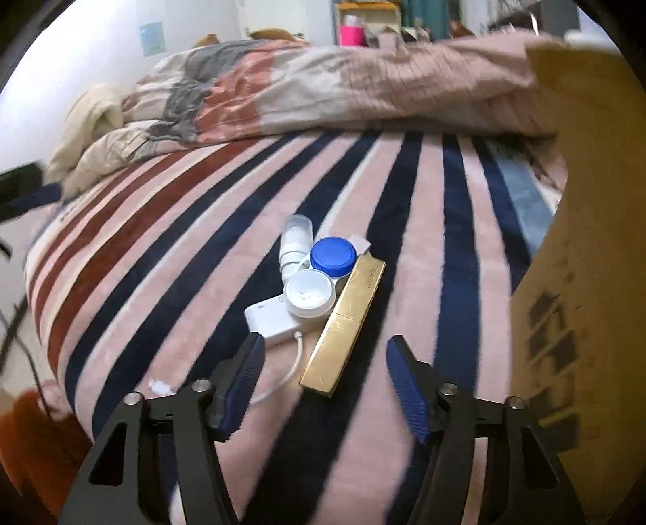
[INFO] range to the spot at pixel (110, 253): 0.223 m.
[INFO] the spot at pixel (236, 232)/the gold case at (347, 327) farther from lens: The spot at pixel (236, 232).
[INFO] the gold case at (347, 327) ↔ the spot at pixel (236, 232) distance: 0.144 m.
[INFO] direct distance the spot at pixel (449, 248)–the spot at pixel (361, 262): 0.088 m.
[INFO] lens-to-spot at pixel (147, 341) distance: 0.150 m.
